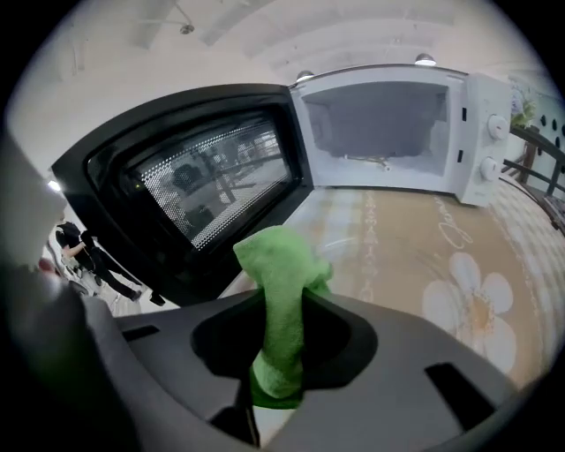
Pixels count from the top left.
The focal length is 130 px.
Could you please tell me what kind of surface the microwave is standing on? A surface with a floral-patterned covering
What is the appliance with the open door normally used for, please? Heating food
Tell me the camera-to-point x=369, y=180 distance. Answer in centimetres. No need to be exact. 26 centimeters
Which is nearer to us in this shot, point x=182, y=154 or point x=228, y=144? Point x=182, y=154
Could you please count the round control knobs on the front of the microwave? Two
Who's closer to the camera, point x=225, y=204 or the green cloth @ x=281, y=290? The green cloth @ x=281, y=290
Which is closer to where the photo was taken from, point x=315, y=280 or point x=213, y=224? Point x=315, y=280
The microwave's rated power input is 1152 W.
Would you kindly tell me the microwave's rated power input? 1152 W
